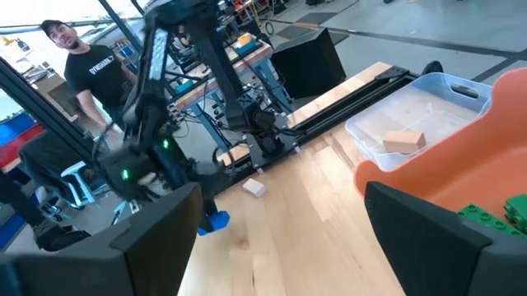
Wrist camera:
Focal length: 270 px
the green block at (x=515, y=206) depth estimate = 29 centimetres
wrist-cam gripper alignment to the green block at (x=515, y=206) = right 27 centimetres, down 11 centimetres
